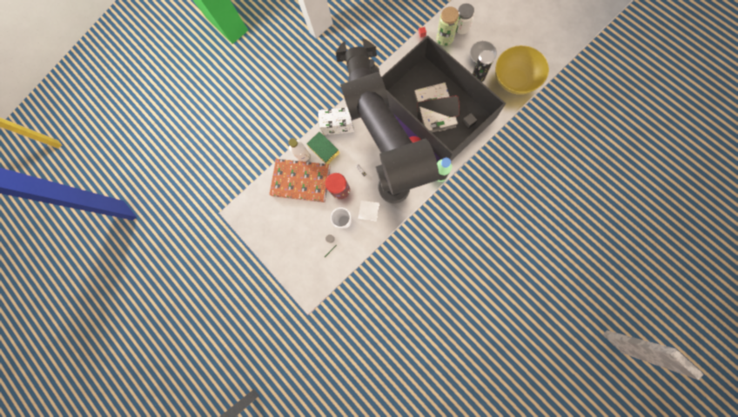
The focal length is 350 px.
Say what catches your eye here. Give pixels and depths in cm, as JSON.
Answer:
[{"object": "jar", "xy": [465, 18], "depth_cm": 131.3}, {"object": "tile", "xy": [368, 210], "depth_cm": 128.9}, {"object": "book", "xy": [299, 180], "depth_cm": 131.2}, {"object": "bottle", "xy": [444, 168], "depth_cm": 117.5}]

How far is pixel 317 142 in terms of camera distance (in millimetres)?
1325

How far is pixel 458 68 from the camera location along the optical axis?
1.269 metres

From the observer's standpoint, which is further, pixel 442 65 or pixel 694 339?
pixel 694 339

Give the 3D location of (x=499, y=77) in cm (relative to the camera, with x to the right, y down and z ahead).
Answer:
(49.2, -49.6, 133.2)

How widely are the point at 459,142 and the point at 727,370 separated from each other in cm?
199.1

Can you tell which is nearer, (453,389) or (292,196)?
(292,196)

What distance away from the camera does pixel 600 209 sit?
81.39 inches

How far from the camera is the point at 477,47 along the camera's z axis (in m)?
1.374

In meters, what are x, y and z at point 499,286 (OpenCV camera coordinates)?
(0.751, 0.450, 2.032)

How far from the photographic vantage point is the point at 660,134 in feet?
6.960

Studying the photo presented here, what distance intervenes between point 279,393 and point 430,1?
105.32 inches

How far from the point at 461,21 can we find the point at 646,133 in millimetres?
1571

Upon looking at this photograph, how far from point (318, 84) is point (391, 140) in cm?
181.6

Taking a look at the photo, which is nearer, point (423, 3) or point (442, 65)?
point (442, 65)

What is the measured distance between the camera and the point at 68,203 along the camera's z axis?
1807 mm

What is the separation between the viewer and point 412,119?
49.16 inches

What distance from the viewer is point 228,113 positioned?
93.19 inches
